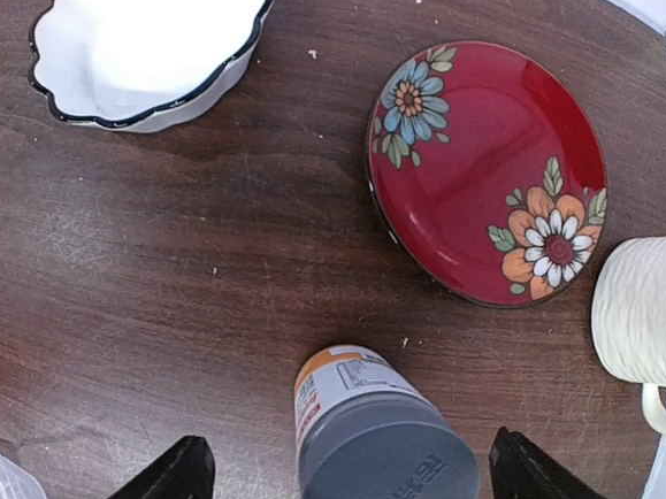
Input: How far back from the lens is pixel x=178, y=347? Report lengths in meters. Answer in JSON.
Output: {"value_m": 0.191}
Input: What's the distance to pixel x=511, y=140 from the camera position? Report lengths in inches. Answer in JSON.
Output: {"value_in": 8.4}
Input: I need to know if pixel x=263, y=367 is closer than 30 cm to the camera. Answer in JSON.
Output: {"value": true}
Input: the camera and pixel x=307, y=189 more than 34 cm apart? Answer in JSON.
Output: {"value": false}
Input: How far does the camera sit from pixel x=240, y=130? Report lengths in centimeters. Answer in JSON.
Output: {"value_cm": 20.4}
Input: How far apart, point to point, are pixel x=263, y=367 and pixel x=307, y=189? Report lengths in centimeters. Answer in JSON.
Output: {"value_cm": 9.6}
